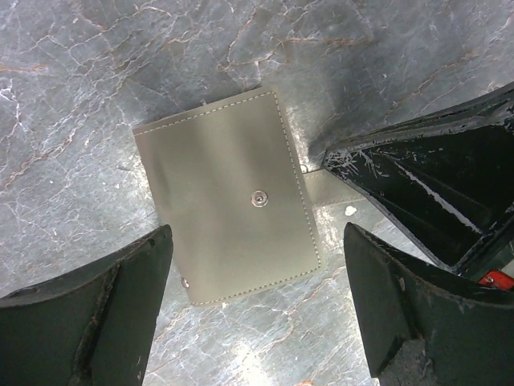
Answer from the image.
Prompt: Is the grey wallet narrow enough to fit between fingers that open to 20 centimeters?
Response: yep

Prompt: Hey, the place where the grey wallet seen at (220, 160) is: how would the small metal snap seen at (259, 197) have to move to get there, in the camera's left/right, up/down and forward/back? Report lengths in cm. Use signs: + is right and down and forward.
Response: -2.1, -2.0, -0.5

